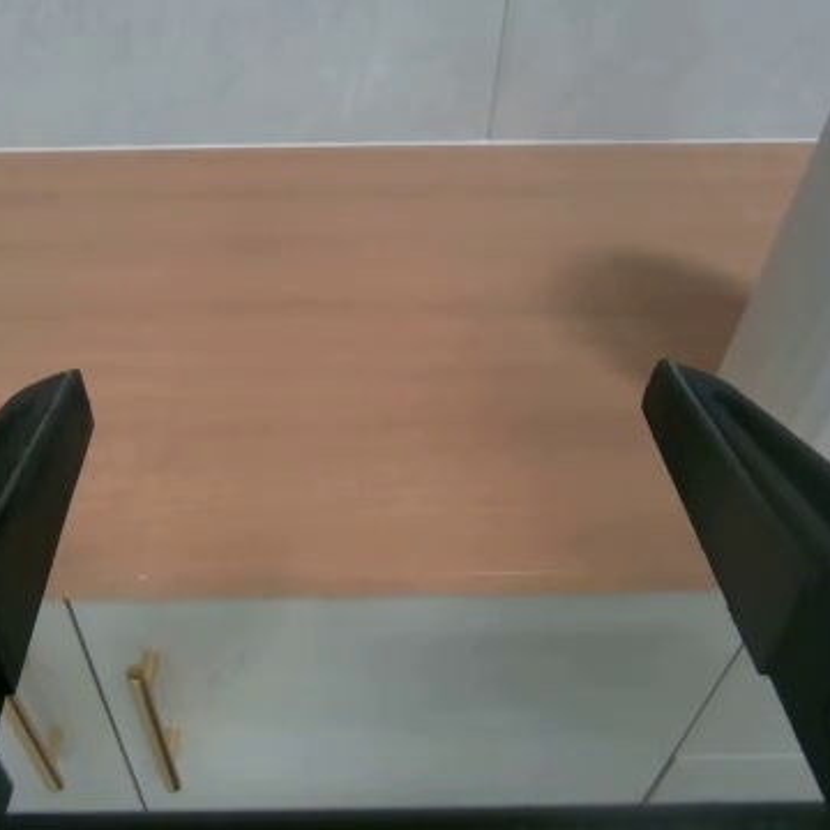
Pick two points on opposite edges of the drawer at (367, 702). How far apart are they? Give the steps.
Physical span ≈ 37.3 cm
Edge pixels: (108, 706), (703, 698)
Span in the image = √((703 − 108)² + (706 − 698)²) = 595 px
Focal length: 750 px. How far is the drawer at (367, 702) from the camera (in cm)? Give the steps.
Distance = focal length × physical span / span in the image = 750 × 37.3 / 595 = 47.0 cm
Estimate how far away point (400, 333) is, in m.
0.525
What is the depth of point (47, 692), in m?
0.428
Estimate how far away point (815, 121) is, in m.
0.802
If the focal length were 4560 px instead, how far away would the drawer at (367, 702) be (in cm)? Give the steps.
Distance = focal length × physical span / span in the image = 4560 × 37.3 / 595 = 285.9 cm
